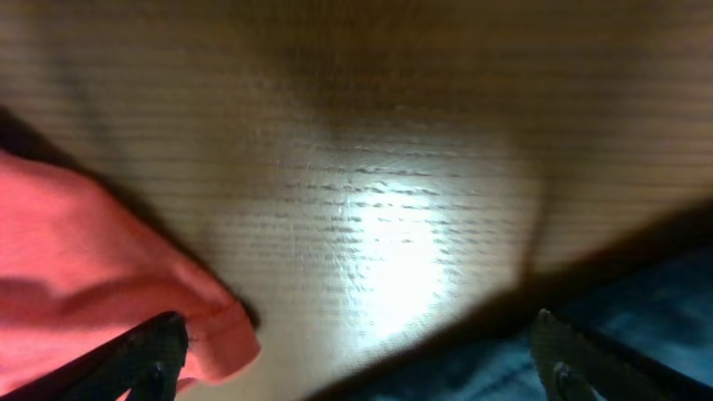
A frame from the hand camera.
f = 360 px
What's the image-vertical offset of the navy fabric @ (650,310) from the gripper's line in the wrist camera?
up: 0.6 cm
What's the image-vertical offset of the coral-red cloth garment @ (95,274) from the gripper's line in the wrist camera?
up: 1.3 cm
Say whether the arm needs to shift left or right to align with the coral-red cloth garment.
left
